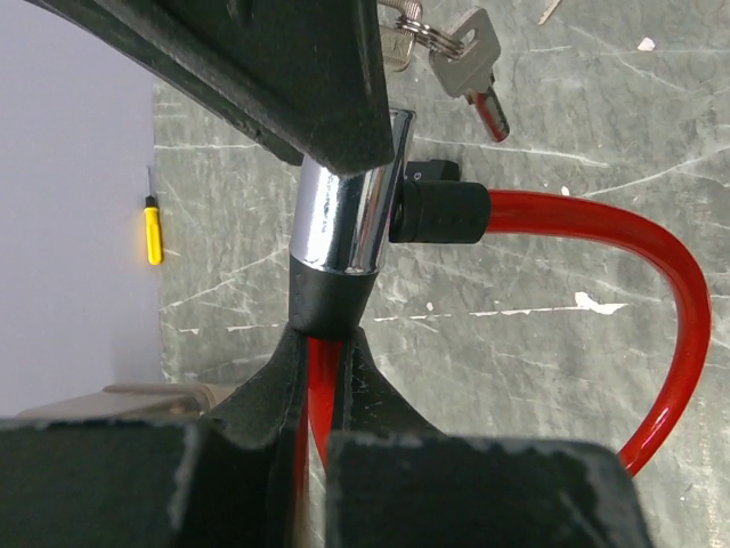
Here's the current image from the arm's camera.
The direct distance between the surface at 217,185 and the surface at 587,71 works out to 0.443 m.
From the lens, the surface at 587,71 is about 0.354 m away.
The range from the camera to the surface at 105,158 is 0.673 m.
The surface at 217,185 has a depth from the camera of 0.626 m.
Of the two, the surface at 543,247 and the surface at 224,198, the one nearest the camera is the surface at 543,247.
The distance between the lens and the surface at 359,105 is 0.091 m.
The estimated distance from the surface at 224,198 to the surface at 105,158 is 0.203 m.
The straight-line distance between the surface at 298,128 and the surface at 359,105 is 0.012 m.
